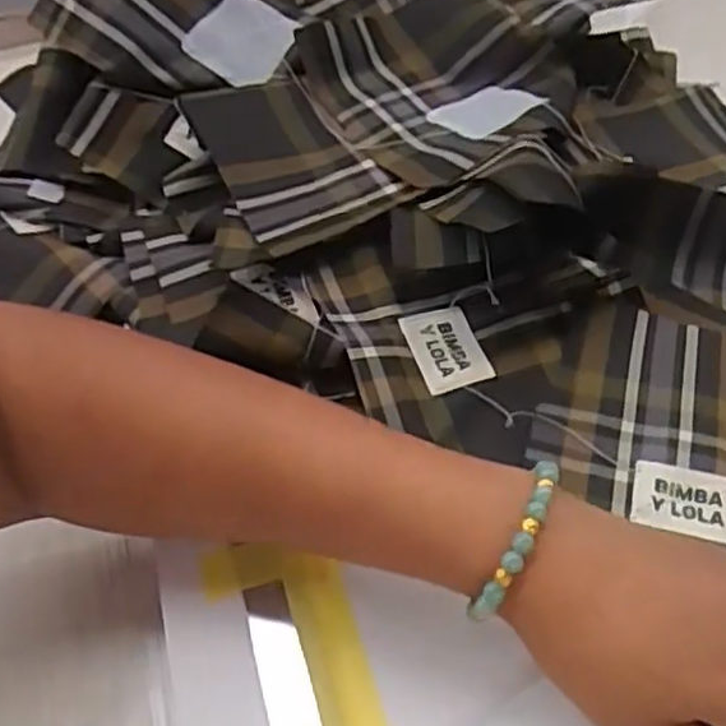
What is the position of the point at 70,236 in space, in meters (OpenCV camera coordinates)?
(-0.166, -0.071, 0.505)

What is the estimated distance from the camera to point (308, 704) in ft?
1.069

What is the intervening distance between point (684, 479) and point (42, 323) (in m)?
0.277

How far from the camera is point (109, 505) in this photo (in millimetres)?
320

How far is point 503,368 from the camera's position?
1.337 feet

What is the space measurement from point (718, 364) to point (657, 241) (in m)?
0.078

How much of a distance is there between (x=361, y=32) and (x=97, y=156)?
184 millimetres

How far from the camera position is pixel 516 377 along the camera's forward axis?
1.323ft

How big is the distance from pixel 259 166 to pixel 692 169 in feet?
0.850

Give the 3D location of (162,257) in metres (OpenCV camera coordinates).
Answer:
(-0.105, -0.055, 0.460)

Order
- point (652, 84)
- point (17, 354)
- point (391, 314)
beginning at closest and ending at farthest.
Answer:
1. point (17, 354)
2. point (391, 314)
3. point (652, 84)

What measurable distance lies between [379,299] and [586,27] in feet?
0.760

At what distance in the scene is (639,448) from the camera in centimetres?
37.3

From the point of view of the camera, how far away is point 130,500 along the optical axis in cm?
31.5

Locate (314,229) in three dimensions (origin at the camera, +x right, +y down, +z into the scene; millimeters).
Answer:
(-24, -69, 447)

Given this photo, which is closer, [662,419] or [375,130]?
[662,419]

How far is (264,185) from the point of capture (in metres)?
0.464

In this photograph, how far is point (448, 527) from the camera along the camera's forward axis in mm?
278

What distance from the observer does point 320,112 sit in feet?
1.661

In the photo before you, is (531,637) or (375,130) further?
(375,130)

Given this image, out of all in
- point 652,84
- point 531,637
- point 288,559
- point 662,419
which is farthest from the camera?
point 652,84

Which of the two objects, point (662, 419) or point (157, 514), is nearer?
point (157, 514)

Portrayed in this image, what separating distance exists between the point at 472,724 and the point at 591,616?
0.072m
